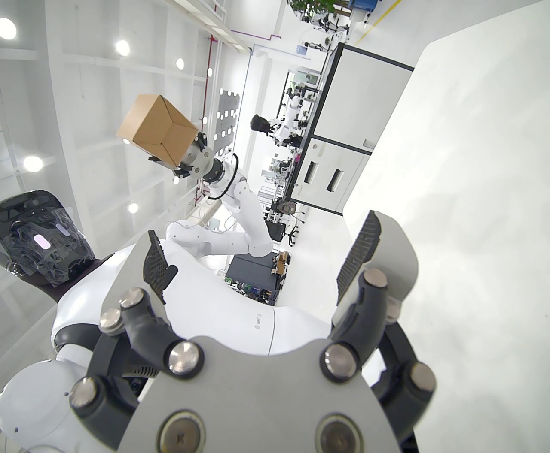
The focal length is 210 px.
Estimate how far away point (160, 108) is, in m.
0.303
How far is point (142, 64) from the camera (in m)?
3.773
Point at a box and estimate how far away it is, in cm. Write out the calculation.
Pixel: (153, 125)
Edges: (146, 151), (173, 105)
Span in pixels = sqrt((173 - 146)**2 + (151 - 105)**2) = 53 px
Actual span ~ 8.2 cm
Depth = focal length * actual span / span in pixels = 210 * 8.2 / 53 = 32.5 cm
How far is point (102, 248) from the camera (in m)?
4.123
